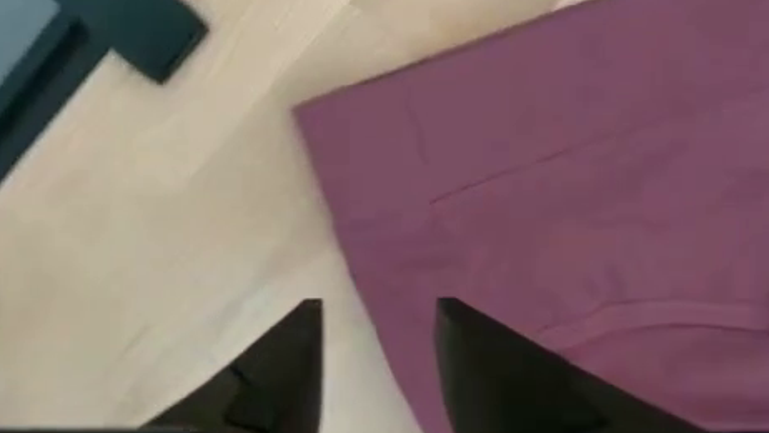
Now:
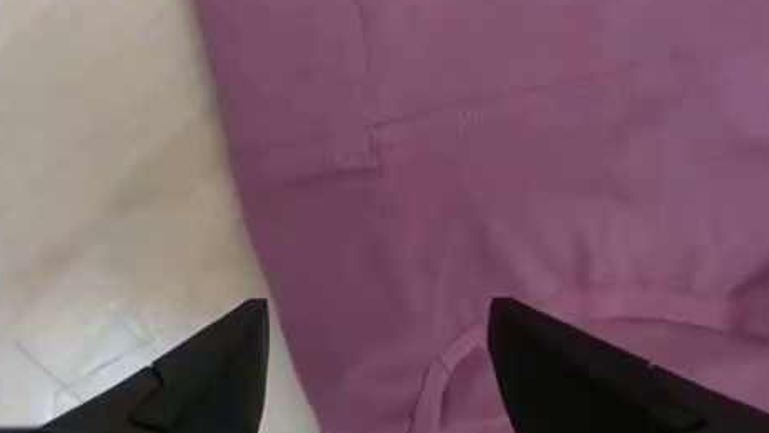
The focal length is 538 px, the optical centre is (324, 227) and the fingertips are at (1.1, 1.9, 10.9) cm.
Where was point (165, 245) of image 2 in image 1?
[301, 293]
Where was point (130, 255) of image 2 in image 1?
[279, 300]
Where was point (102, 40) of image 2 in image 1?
[247, 168]
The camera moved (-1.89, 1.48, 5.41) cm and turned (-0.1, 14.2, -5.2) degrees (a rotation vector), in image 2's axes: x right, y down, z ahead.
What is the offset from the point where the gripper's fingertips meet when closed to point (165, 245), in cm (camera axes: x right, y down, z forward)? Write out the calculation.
Same point in image 1: (301, 293)
Lens distortion: small
Without the rotation = (301, 293) rotated by (0.1, -14.2, 5.2) degrees = (157, 286)
Disparity in y = 286 - 245 = 41 px
Pixels from centre = 286 - 227 = 59 px
Depth = (focal length · move down - pixels from centre · move ahead) / disparity = (538 · 1.48 - 59 · 5.41) / 41 = (796.24 - 319.19) / 41 = 477.05 / 41 = 11.6 cm
Right of the camera = (x - centre x) · depth / focal length = (165 - 324) · 11.6 / 538 = -3.4 cm
Down from the camera = (y - centre y) · depth / focal length = (245 - 227) · 11.6 / 538 = 0.4 cm
From the fingertips = (right, down, depth) - fingertips = (-3.4, 0.4, 11.6) - (1.1, 1.9, 10.9) = (-4.5, -1.5, 0.7) cm
Between the fingers? maybe
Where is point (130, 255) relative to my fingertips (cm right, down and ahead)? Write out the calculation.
Same point in image 1: (279, 300)
Lens distortion: small
Without the rotation = (279, 300) rotated by (0.1, -14.2, 5.2) degrees = (132, 292)
Disparity in y = 292 - 255 = 37 px
Pixels from centre = 292 - 227 = 65 px
Depth = (focal length · move down - pixels from centre · move ahead) / disparity = (538 · 1.48 - 65 · 5.41) / 37 = (796.24 - 351.65) / 37 = 444.59 / 37 = 12.0 cm
Right of the camera = (x - centre x) · depth / focal length = (130 - 324) · 12.0 / 538 = -4.3 cm
Down from the camera = (y - centre y) · depth / focal length = (255 - 227) · 12.0 / 538 = 0.6 cm
From the fingertips = (right, down, depth) - fingertips = (-4.3, 0.6, 12.0) - (1.1, 1.9, 10.9) = (-5.4, -1.3, 1.1) cm
Between the fingers? no
